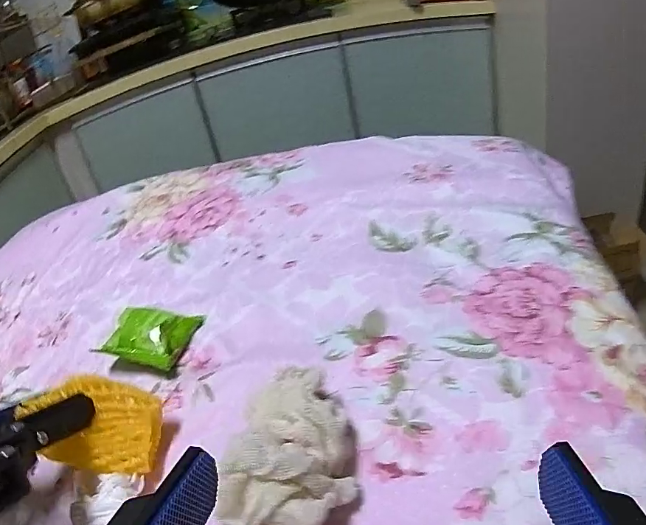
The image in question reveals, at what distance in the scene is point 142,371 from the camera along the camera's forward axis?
0.268 metres

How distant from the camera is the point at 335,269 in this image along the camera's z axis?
30.4cm

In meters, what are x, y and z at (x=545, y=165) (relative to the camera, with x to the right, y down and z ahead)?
(0.233, -0.112, 0.440)

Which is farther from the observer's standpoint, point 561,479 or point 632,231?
point 632,231

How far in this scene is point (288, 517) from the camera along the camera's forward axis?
0.144 meters

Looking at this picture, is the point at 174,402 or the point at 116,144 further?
the point at 116,144

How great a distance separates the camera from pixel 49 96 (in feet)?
3.944

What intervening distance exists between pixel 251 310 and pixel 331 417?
123 mm

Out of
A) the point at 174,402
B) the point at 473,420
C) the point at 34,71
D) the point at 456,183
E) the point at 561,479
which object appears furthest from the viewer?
the point at 34,71

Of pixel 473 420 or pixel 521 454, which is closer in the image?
pixel 521 454

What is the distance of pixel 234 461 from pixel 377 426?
7.4 centimetres

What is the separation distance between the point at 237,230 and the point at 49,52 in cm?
152.5

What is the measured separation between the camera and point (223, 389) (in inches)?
9.40

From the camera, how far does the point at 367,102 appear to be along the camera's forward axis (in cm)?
110.6

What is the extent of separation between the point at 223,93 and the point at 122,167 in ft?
1.125

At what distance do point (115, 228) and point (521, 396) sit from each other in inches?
15.93

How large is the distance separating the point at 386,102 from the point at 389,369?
1.009 metres

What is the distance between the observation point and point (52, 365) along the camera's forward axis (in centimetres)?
29.5

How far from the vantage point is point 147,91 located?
1.042 meters

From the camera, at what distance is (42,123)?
1.009 metres

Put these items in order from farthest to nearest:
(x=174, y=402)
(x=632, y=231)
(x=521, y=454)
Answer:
(x=632, y=231) → (x=174, y=402) → (x=521, y=454)

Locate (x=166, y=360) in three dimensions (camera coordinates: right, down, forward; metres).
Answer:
(-0.093, 0.054, 0.252)

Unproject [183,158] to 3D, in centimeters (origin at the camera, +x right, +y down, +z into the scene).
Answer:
(-37.3, -28.2, 115.2)
